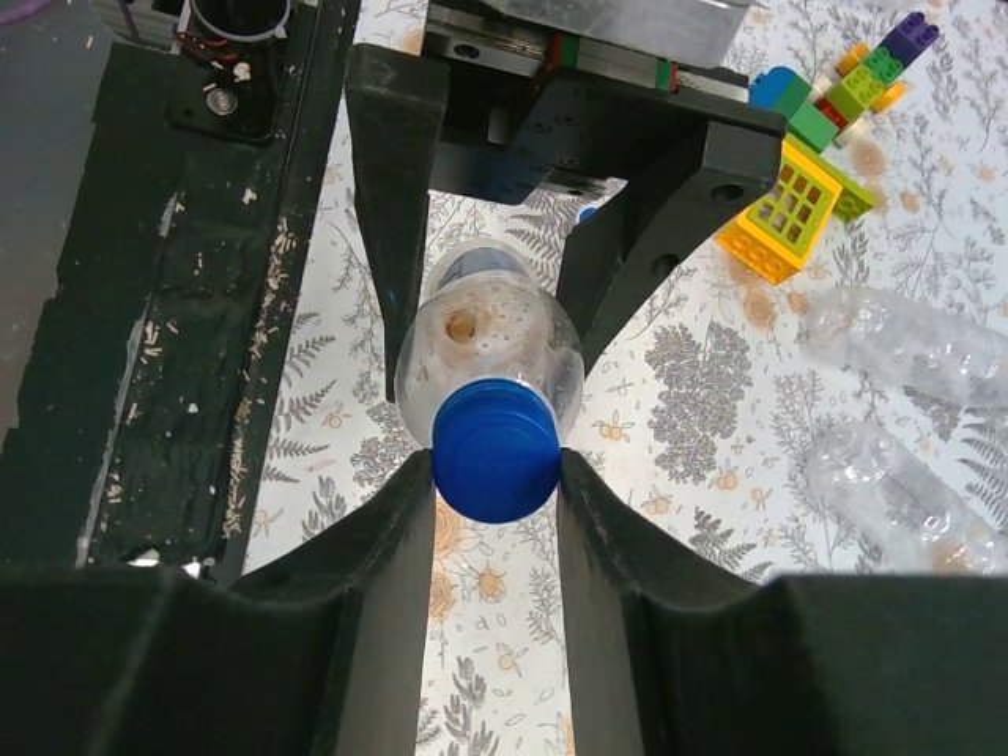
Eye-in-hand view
Measure the width of the blue cap at <495, 429> from the image. Use mm. Digits only. -> 28
The bottle at <904, 342> or the blue cap at <495, 429>: which one is farther away from the camera? -> bottle
